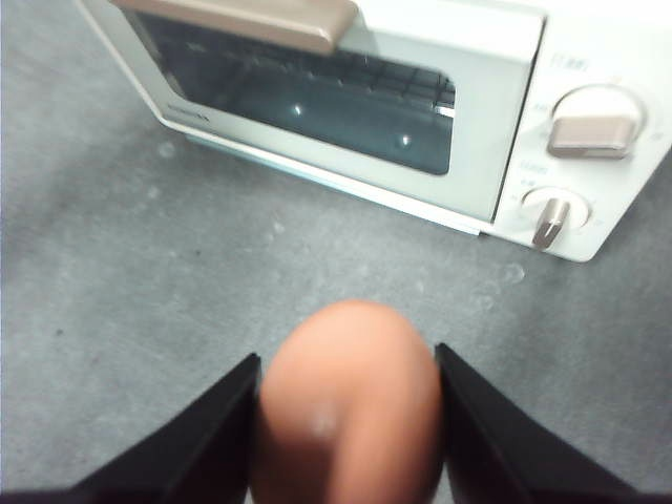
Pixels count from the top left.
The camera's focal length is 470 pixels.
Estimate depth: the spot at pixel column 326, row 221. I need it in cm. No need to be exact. 39 cm
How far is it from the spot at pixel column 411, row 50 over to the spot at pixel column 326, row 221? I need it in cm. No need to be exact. 18 cm
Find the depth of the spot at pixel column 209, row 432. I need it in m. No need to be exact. 0.08 m
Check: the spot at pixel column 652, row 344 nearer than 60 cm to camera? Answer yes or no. Yes
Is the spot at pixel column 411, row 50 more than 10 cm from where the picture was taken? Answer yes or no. Yes
